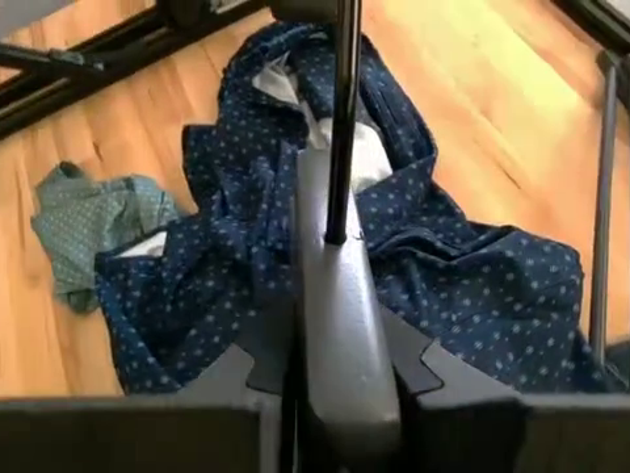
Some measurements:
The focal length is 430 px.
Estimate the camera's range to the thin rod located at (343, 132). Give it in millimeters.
83
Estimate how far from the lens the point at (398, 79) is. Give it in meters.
0.469
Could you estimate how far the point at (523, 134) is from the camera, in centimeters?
42.4
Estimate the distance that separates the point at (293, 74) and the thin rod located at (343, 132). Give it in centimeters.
38.3
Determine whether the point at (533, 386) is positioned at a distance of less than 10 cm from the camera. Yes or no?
no
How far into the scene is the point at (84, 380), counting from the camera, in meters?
0.381
